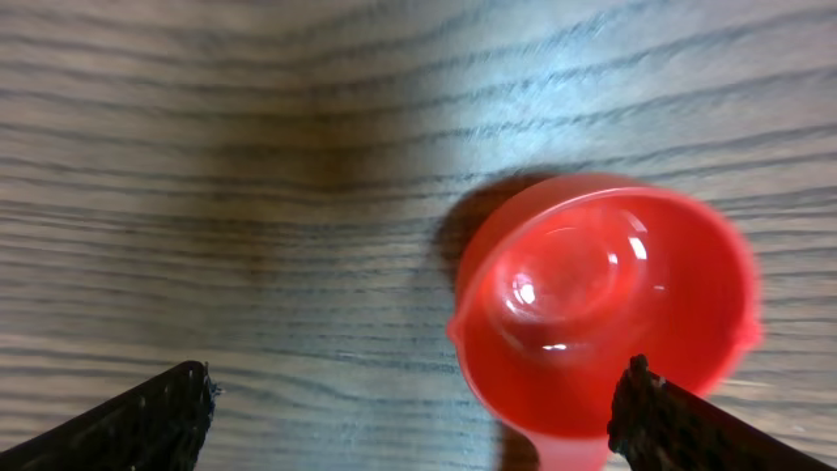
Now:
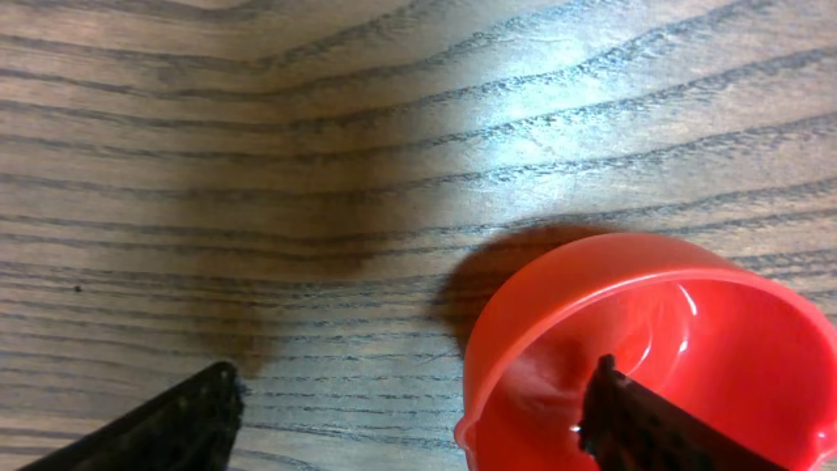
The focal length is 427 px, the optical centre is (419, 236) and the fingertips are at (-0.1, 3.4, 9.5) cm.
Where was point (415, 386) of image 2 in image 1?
[415, 316]
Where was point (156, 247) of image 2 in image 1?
[197, 195]
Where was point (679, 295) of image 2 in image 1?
[624, 217]
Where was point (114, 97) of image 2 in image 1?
[165, 67]
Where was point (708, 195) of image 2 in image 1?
[661, 148]
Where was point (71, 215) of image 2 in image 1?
[126, 167]
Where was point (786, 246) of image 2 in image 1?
[730, 192]
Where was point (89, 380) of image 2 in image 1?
[139, 311]
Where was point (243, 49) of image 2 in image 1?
[272, 25]
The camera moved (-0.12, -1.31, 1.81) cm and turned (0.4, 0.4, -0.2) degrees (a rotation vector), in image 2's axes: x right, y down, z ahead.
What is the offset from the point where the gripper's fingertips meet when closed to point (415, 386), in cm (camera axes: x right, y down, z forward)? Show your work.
Match in image 1: (415, 316)
Lens distortion: small
Corrected for the turn = (415, 316) rotated by (-0.4, -0.4, 0.2) degrees = (412, 319)
Disparity in y = 319 - 386 = -67 px
Pixels from centre = 319 - 236 = 83 px
Depth = (focal length * move down - pixels from centre * move ahead) / disparity = (427 * (-1.31) - 83 * 1.81) / (-67) = (-559.37 - 150.23) / (-67) = -709.6 / (-67) = 10.6 cm
Right of the camera = (x - centre x) * depth / focal length = (415 - 419) * 10.6 / 427 = -0.1 cm
Down from the camera = (y - centre y) * depth / focal length = (386 - 236) * 10.6 / 427 = 3.7 cm
Offset = (right, down, depth) - fingertips = (-0.1, 3.7, 10.6) - (-0.1, 3.4, 9.5) = (0.0, 0.3, 1.1) cm
Would closing now pinch that exact spot? maybe
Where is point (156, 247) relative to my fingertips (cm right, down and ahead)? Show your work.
Match in image 1: (197, 195)
Lens distortion: small
Corrected for the turn = (197, 195) rotated by (-0.4, -0.4, 0.2) degrees = (193, 197)
Disparity in y = 197 - 247 = -50 px
Pixels from centre = 197 - 236 = -39 px
Depth = (focal length * move down - pixels from centre * move ahead) / disparity = (427 * (-1.31) - (-39) * 1.81) / (-50) = (-559.37 - (-70.59)) / (-50) = -488.78 / (-50) = 9.8 cm
Right of the camera = (x - centre x) * depth / focal length = (156 - 419) * 9.8 / 427 = -6.0 cm
Down from the camera = (y - centre y) * depth / focal length = (247 - 236) * 9.8 / 427 = 0.3 cm
Offset = (right, down, depth) - fingertips = (-6.0, 0.3, 9.8) - (-0.1, 3.4, 9.5) = (-5.9, -3.1, 0.3) cm
Would closing now pinch that exact spot? no
